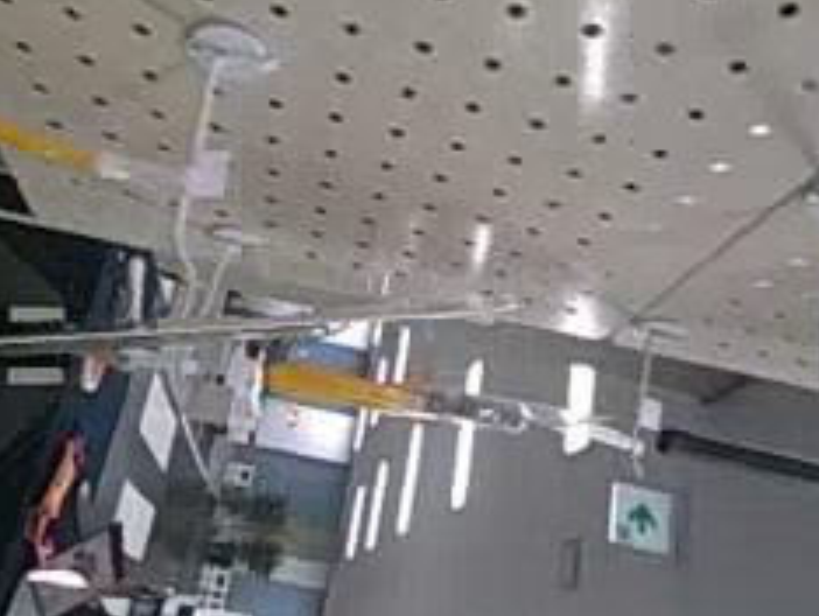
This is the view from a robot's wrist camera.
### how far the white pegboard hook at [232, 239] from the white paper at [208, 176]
around 19.1 cm

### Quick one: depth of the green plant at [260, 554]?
around 861.1 cm

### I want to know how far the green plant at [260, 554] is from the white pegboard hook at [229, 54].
around 871.4 cm

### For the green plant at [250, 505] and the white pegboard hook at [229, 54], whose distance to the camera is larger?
the green plant

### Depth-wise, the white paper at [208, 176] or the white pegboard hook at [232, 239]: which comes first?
the white paper

